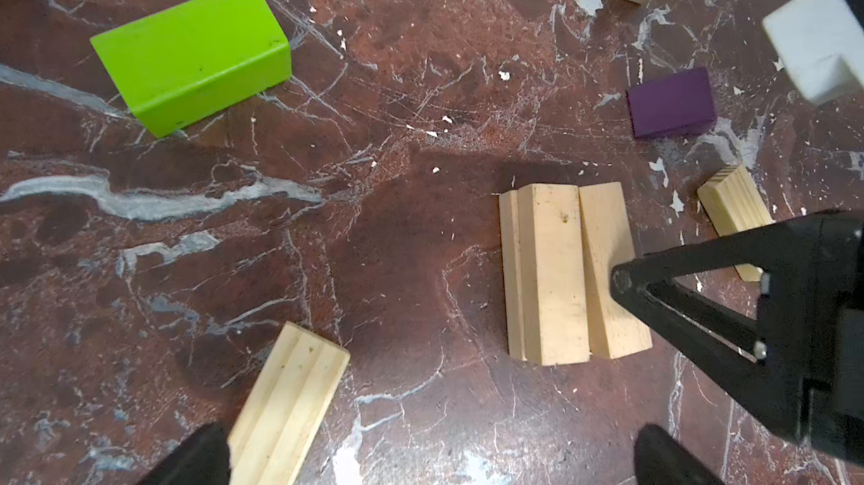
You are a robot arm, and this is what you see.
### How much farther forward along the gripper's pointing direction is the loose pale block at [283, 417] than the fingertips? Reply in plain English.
Estimated 2.1in.

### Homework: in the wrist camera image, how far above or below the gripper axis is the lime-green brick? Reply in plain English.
2.6in up in the wrist view.

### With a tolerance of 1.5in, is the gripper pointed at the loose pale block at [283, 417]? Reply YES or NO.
NO

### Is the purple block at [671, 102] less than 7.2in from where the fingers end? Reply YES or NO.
NO

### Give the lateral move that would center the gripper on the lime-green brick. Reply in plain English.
Approximately 3.5in to the left.

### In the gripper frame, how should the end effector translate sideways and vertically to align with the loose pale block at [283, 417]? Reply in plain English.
Move 2.2in to the left and 2.1in down.

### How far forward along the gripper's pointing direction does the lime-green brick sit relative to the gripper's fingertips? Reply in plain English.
That'd be 4.1in.

